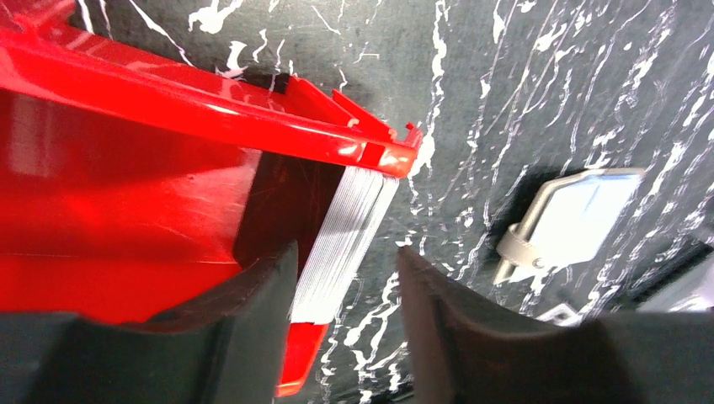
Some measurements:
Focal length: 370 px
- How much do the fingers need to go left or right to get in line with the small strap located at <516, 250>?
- 5.1 in right
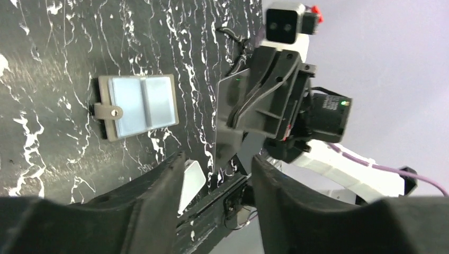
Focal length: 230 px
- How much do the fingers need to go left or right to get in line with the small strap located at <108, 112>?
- 6.5 in left
